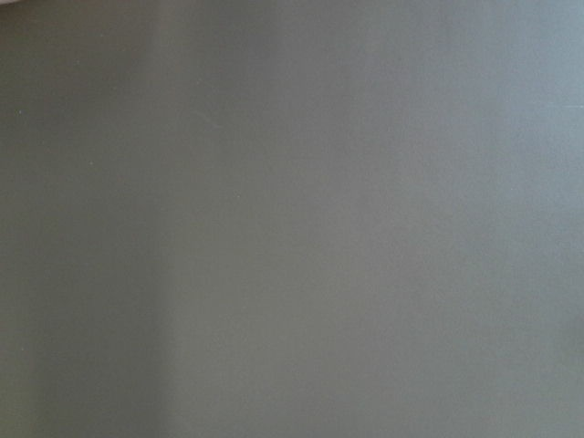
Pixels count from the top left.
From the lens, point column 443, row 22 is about 31.2 centimetres away.
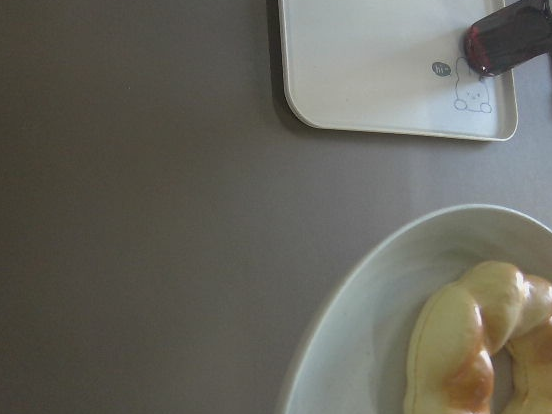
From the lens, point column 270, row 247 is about 39.4 centimetres away.
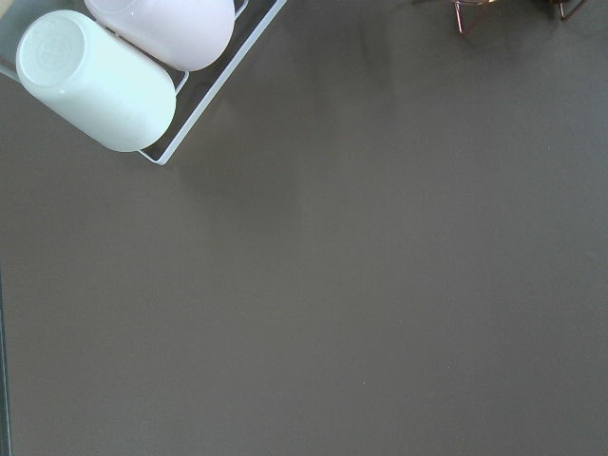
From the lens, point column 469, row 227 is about 38.2 centimetres away.
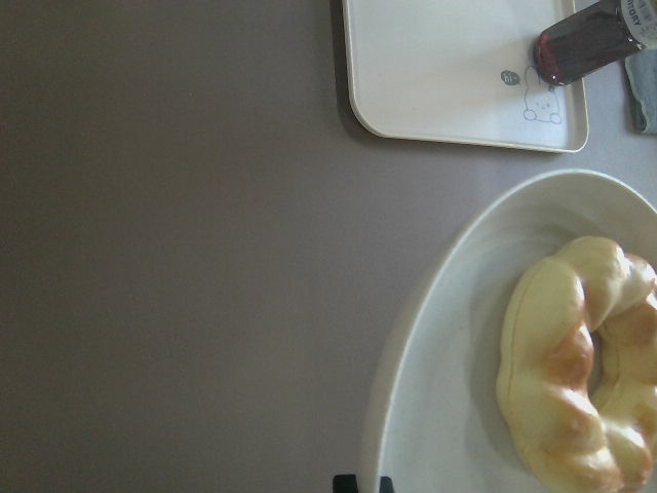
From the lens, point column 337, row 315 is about 38.7 centimetres away.
